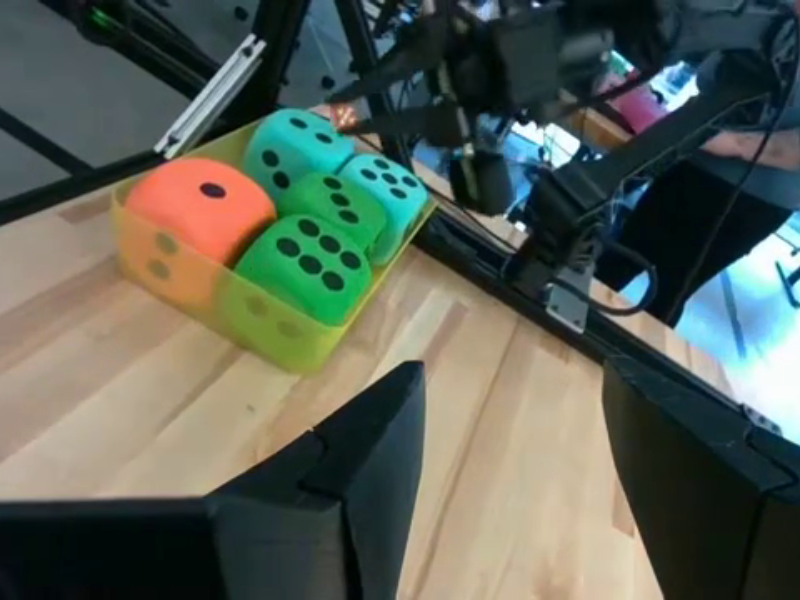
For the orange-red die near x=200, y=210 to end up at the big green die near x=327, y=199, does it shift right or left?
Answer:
Right
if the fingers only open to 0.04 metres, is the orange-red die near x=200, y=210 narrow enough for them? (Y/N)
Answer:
N
